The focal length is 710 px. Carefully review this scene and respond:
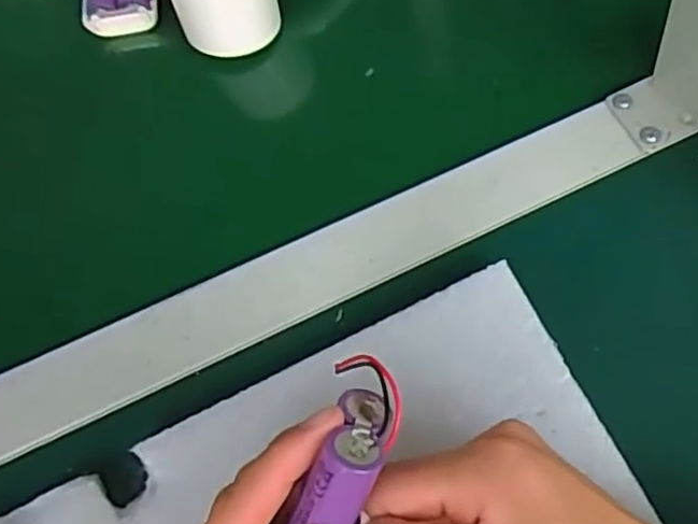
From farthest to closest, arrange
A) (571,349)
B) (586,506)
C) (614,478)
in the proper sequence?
(571,349), (614,478), (586,506)

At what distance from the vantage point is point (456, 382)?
299mm

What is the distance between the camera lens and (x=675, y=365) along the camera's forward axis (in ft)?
0.938

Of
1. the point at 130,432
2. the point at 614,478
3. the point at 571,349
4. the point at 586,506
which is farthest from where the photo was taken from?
the point at 130,432

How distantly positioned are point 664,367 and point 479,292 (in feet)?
0.283

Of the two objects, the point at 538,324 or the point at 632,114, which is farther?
the point at 632,114

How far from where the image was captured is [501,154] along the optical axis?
0.353m

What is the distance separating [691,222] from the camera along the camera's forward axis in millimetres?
314

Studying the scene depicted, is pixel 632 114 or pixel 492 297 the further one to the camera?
pixel 632 114

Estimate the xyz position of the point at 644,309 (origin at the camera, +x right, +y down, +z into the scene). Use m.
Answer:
(0.132, 0.022, 0.300)

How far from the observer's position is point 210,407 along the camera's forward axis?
31.7cm

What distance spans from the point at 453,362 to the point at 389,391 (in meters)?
0.082

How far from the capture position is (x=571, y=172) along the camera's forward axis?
0.340 meters

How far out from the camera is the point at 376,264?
13.65 inches

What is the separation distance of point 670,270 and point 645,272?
0.012m

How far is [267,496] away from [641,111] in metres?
0.262

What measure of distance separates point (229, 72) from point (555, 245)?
0.224m

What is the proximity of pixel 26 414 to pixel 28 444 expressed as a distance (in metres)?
0.015

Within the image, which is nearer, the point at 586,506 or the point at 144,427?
the point at 586,506

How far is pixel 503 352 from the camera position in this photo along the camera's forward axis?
300 mm

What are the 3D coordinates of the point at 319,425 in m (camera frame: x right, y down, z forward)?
(-0.007, 0.048, 0.215)

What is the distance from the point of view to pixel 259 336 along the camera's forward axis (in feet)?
1.117

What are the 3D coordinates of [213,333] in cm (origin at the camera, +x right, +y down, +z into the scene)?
(-6.0, 3.2, 34.3)
